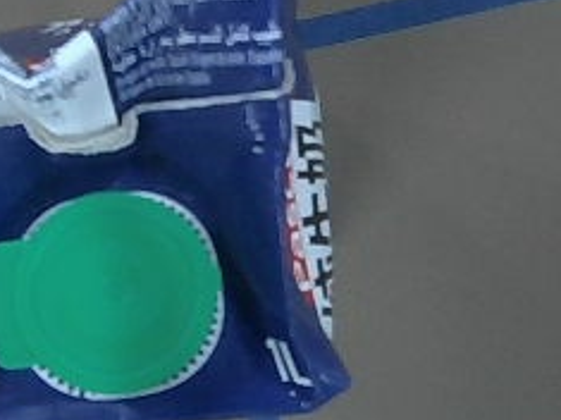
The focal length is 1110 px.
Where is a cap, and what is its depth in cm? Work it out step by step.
Pixel: (99, 301)
Edge pixels: (101, 192), (101, 399)
Span in pixels = 399 - 192 = 207 px
Actual span ~ 3.2 cm
Distance = focal length * actual span / span in pixels = 1110 * 3.2 / 207 = 17.2 cm
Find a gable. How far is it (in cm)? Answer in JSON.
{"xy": [89, 60], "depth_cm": 16.2}
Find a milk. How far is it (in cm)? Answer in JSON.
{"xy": [122, 239], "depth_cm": 16.9}
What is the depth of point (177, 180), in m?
0.176
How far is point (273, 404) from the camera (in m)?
0.179
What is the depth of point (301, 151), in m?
0.227
